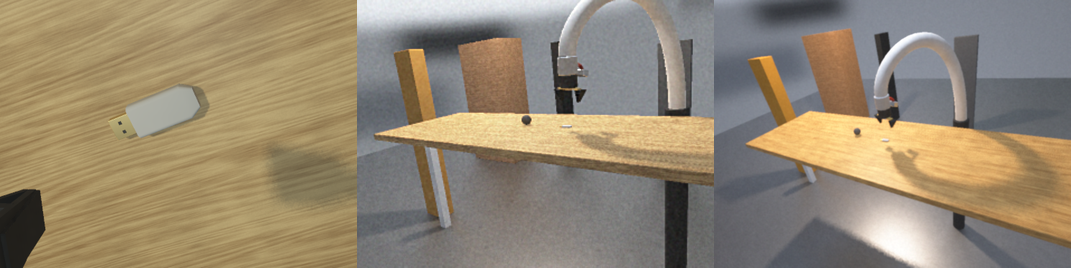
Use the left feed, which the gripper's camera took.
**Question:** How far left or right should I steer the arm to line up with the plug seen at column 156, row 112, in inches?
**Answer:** Close to 1.0 in left.

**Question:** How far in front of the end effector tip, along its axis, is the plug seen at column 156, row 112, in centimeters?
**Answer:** About 9.3 cm.

